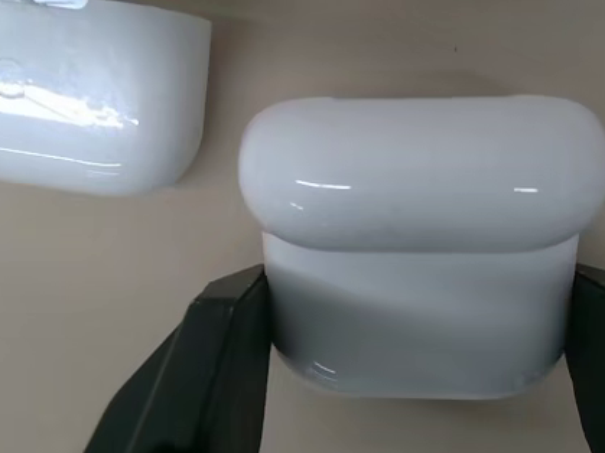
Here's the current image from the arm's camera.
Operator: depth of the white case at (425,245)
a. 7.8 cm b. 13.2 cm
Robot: a. 7.8 cm
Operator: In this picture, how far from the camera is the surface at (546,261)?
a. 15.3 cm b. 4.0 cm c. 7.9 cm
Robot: c. 7.9 cm
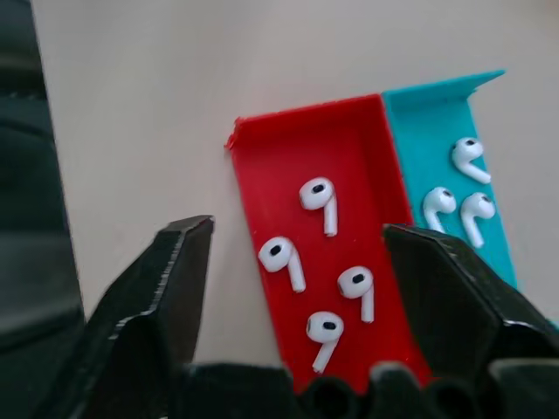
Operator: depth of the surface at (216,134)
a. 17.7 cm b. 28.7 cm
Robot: a. 17.7 cm
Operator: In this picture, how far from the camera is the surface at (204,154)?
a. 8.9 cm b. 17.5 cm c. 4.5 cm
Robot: b. 17.5 cm
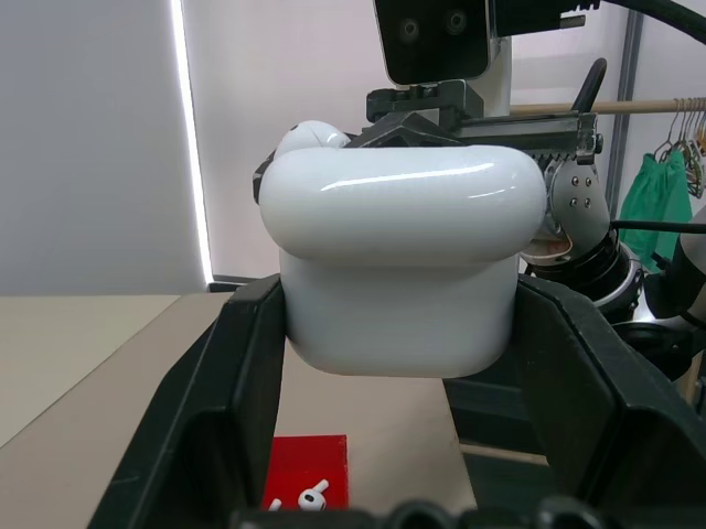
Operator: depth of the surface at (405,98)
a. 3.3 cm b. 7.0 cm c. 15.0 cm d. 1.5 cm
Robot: c. 15.0 cm
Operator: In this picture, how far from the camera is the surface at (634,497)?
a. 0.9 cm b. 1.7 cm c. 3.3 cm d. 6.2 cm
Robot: d. 6.2 cm
